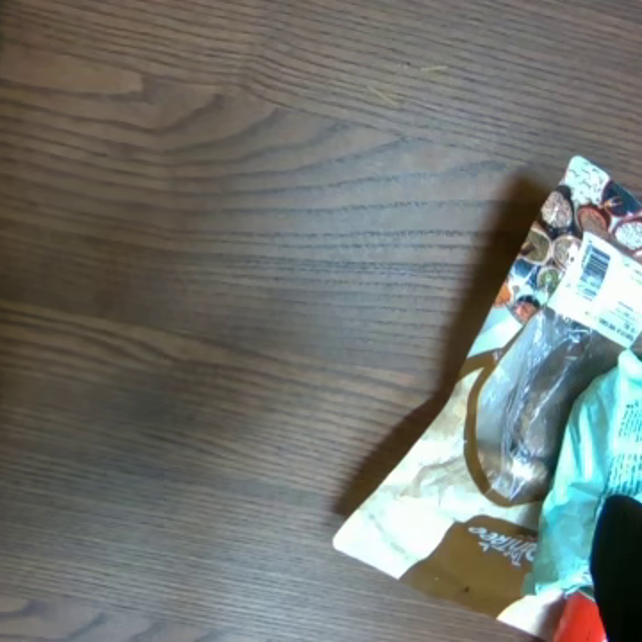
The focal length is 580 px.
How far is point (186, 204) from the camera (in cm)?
29.3
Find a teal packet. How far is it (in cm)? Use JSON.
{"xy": [628, 411], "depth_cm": 26.2}
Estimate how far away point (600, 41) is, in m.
0.293
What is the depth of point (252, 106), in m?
0.289
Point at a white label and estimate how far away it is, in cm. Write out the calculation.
Position in the image: (605, 293)
Endpoints: (589, 327), (627, 259)
Apparent size = √((627 - 589)² + (327 - 259)²) = 78 px
Real size ≈ 3.7 cm
Distance from the camera = focal length × real size / apparent size = 580 × 3.7 / 78 = 27.5 cm
